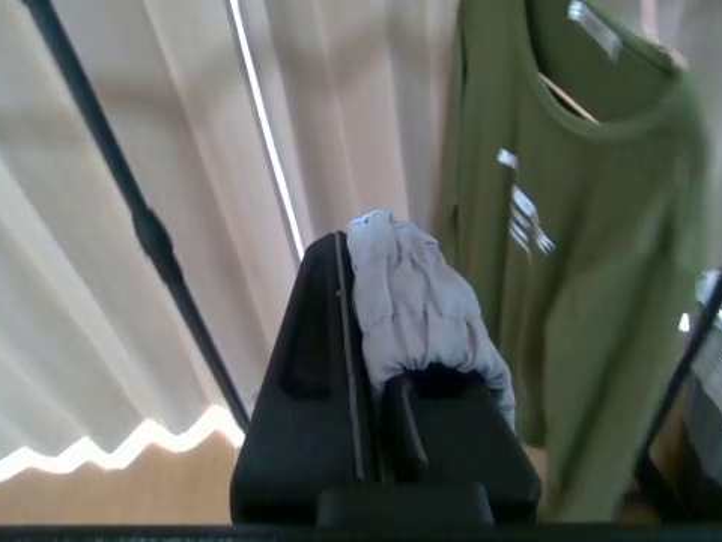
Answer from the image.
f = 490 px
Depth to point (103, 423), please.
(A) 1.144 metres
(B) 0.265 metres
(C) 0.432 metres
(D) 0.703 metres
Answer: (A)
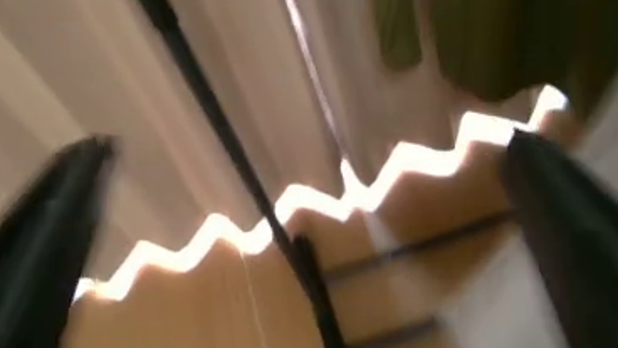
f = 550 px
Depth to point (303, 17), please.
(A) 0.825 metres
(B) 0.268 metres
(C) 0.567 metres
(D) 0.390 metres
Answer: (A)
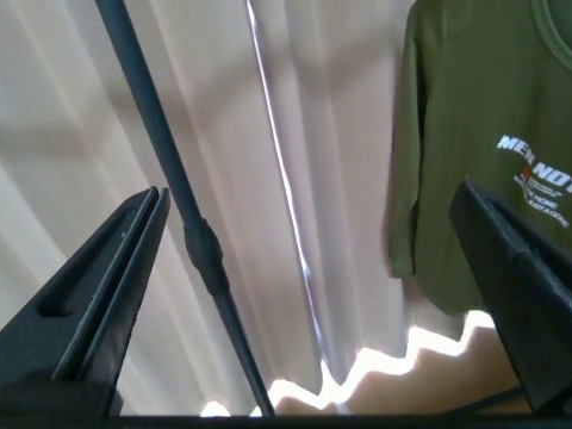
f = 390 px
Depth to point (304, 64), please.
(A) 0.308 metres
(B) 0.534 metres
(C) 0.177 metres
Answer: (B)
